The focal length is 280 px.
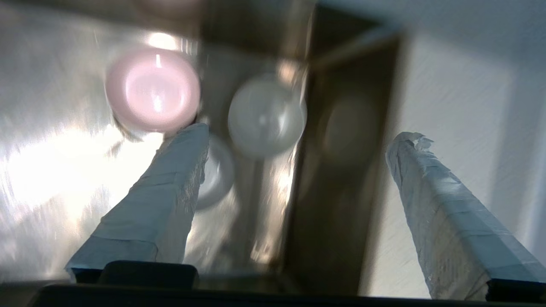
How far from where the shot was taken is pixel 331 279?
1.251 ft

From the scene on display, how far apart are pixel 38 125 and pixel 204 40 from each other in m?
0.255

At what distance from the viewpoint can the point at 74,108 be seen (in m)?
0.377

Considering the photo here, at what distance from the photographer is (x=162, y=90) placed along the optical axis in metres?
0.399

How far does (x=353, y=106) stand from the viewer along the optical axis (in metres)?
0.370

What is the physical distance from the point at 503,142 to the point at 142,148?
0.480 meters

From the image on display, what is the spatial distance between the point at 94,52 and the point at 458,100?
0.473 m

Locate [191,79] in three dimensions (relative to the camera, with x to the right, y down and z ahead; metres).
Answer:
(-0.123, -0.112, 0.404)

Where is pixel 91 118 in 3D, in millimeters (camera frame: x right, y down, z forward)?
(-258, -51, 384)

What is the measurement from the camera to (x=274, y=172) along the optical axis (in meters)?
0.480

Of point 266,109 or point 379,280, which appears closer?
point 379,280

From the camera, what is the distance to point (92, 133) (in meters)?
0.386

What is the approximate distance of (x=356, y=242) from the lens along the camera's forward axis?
0.341m

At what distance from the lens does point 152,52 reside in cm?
38.7

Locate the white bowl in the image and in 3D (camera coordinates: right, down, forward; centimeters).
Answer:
(266, 115), at (-1.3, -6.3, 44.2)

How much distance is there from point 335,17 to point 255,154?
0.732 ft

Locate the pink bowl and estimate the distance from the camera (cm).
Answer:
[152,89], 39.5 cm

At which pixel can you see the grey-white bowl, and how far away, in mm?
(217, 170), 440 mm
